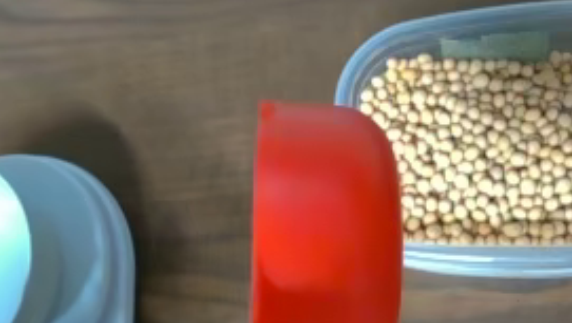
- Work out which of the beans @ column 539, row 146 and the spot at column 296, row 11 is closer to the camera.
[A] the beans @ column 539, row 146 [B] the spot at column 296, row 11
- [A]
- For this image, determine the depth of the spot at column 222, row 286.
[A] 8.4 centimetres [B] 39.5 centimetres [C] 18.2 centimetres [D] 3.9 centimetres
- [B]
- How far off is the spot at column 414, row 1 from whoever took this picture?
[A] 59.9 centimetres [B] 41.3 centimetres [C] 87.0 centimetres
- [B]
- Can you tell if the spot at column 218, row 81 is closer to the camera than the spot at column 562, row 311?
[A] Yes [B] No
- [B]
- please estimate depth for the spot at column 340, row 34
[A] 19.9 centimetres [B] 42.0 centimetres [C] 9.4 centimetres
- [B]
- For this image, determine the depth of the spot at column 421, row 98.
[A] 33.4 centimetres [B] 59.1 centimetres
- [A]
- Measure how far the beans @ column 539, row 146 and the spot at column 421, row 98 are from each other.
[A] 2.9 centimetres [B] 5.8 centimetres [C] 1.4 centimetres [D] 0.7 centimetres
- [B]
